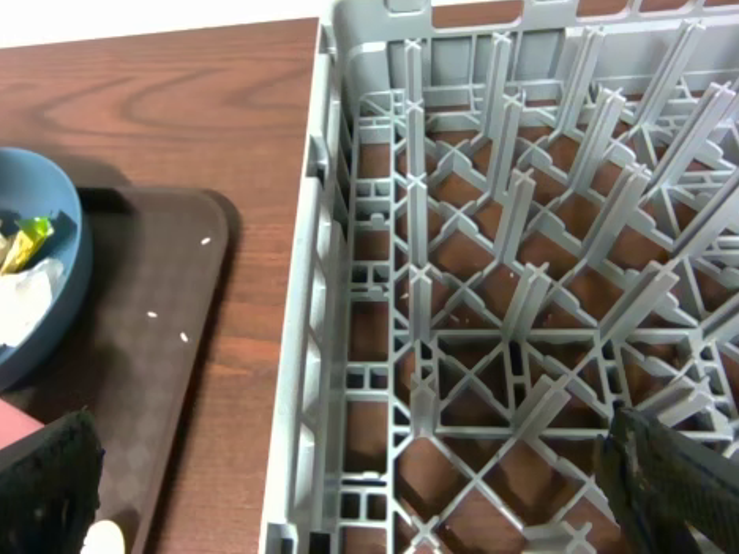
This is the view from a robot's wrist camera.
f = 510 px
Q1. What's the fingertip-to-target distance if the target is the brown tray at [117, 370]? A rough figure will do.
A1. Around 28 centimeters.

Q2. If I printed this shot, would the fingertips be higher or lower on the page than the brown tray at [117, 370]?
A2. Lower.

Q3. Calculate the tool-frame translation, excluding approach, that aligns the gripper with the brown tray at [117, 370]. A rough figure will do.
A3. 15 centimeters to the left, 13 centimeters down.

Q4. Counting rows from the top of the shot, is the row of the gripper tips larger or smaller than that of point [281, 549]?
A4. Smaller.

